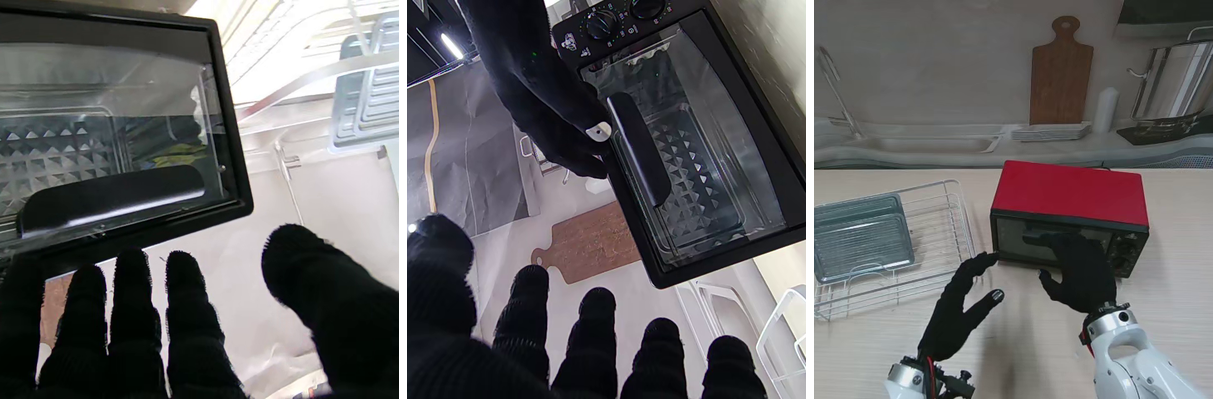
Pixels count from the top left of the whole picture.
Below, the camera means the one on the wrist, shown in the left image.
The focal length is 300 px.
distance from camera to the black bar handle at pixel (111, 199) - 17.0 centimeters
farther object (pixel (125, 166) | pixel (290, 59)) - pixel (290, 59)
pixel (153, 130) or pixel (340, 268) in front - pixel (340, 268)
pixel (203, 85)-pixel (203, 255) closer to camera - pixel (203, 85)
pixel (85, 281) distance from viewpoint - 11.4 centimeters
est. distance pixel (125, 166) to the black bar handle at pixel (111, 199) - 5.4 centimeters
